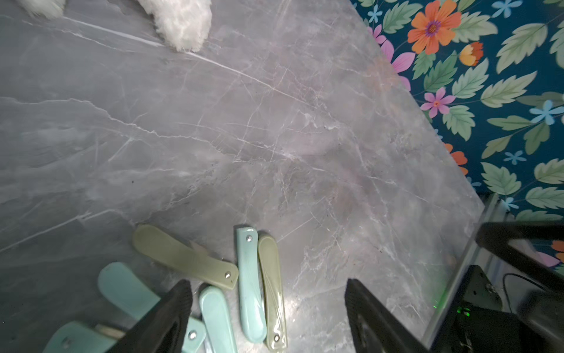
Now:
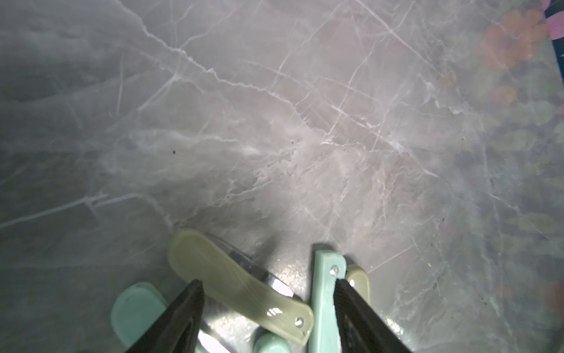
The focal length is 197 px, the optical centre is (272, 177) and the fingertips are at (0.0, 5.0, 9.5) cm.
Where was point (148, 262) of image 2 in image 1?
[120, 250]
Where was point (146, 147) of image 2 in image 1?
[114, 181]
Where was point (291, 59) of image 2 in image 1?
[205, 116]
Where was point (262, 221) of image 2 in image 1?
[196, 215]
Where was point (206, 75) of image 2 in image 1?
[150, 135]
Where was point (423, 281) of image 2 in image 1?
[325, 241]
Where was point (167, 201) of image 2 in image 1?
[130, 211]
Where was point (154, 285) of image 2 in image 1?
[125, 263]
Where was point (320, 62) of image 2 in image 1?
[226, 115]
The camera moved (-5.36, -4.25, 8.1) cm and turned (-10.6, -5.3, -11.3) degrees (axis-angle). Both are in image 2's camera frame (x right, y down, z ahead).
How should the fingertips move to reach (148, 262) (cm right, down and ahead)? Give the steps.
Same point in image 1: (120, 250)
Lens distortion: small
Without the rotation = (120, 250) rotated by (10.6, 5.3, 11.3) degrees = (145, 182)
Shift in y = 182 - 262 = -80 px
Pixels from centre = 182 - 177 = 5 px
Depth = (focal length * move down - pixels from centre * move ahead) / shift = (197 * (-4.25) - 5 * 8.1) / (-80) = (-837.25 - 40.5) / (-80) = -877.75 / (-80) = 11.0 cm
Right of the camera ≈ -6.9 cm
Down from the camera ≈ 4.4 cm
Offset = (right, down, depth) - fingertips = (-6.9, 4.4, 11.0) - (0.0, 5.0, 9.5) = (-6.9, -0.6, 1.5) cm
Would the fingertips close on that exact spot? no
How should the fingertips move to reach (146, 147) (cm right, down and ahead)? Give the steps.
Same point in image 1: (114, 181)
Lens distortion: small, but non-square pixels can throw off triangulation
Depth ≈ 11.0 cm
Right of the camera = (x - centre x) * depth / focal length = (146 - 272) * 11.0 / 197 = -7.0 cm
Down from the camera = (y - centre y) * depth / focal length = (147 - 177) * 11.0 / 197 = -1.7 cm
Offset = (right, down, depth) - fingertips = (-7.0, -1.7, 11.0) - (0.0, 5.0, 9.5) = (-7.0, -6.7, 1.5) cm
Would the fingertips close on that exact spot? no
